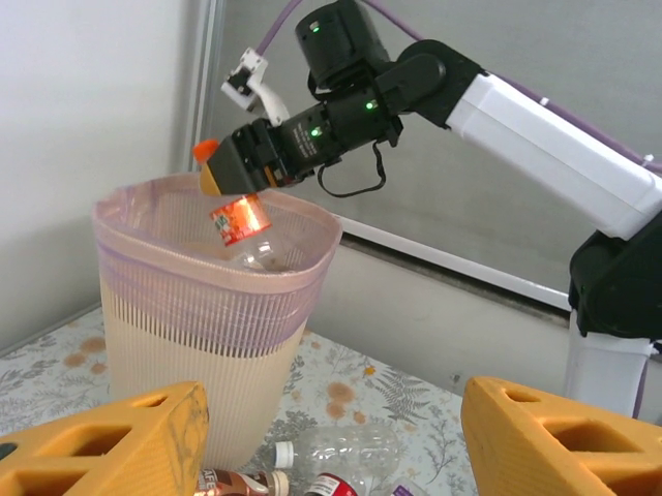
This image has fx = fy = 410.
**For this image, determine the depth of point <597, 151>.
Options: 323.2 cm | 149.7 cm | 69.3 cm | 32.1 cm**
32.1 cm

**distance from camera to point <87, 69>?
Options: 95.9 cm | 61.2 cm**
61.2 cm

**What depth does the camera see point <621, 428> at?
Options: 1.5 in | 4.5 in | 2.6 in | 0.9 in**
2.6 in

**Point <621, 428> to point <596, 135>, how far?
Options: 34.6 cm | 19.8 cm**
34.6 cm

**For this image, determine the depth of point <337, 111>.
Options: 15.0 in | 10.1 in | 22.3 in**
15.0 in

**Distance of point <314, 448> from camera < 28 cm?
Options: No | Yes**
No

